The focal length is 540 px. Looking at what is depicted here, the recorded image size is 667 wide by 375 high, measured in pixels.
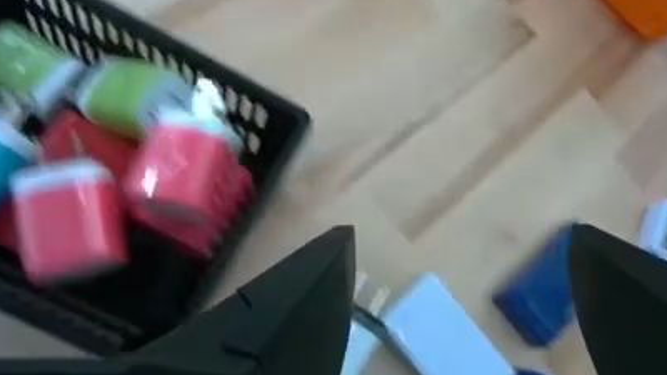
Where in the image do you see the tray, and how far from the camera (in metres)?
(239, 95), 0.230 metres

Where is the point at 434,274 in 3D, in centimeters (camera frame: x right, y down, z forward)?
(5.2, 4.4, 27.2)

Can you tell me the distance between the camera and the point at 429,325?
248 mm

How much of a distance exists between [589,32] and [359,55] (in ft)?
0.53

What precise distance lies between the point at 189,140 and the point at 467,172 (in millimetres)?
153

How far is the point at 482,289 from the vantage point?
27.3 centimetres

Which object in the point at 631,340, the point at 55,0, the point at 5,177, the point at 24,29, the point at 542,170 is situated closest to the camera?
the point at 631,340

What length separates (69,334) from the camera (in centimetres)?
19.1

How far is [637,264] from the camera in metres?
0.08

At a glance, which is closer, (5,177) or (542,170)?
(5,177)

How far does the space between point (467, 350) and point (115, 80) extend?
0.622ft

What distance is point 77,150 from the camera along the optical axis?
0.23 meters

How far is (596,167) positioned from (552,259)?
0.253ft

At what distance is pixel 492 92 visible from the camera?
0.31 meters

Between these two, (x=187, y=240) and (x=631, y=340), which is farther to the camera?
(x=187, y=240)

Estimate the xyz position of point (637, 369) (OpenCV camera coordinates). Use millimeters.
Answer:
(45, 27, 76)

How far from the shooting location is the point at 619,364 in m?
0.08

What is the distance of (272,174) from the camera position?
0.22 m
